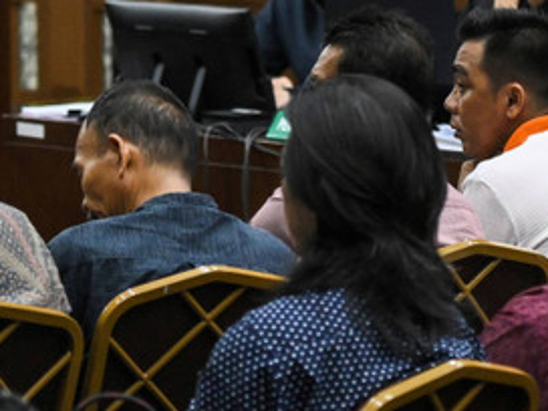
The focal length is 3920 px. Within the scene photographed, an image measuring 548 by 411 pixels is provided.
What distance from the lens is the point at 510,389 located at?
4.09 meters

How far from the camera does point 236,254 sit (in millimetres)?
5711

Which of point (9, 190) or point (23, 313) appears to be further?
point (9, 190)

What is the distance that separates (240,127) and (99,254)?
458 cm

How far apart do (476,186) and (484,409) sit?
7.97ft

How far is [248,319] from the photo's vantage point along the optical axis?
389cm

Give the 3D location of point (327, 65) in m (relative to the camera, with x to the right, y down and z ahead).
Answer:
(0.10, -0.25, 7.12)

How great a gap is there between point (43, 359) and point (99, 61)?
10693 millimetres

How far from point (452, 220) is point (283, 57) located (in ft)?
18.9

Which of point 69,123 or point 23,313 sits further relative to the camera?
point 69,123

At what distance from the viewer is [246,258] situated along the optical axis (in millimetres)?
5703

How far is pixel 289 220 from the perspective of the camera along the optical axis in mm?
4075

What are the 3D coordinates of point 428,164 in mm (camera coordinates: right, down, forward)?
(160, -43, 4064)

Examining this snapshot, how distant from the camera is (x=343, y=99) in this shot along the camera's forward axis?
3.99 metres

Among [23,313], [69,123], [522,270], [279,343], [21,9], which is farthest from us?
[21,9]

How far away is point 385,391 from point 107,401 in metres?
1.53

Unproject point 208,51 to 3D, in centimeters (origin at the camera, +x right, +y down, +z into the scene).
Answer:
(-17, -40, 1029)

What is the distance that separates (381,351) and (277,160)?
596 cm

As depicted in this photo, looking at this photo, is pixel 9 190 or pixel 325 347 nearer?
pixel 325 347

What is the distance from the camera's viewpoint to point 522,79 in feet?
24.2

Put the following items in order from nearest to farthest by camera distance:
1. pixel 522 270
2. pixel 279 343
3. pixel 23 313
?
pixel 279 343 < pixel 23 313 < pixel 522 270

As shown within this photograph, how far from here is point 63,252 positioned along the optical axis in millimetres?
5736

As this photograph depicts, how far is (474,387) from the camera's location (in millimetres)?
4018
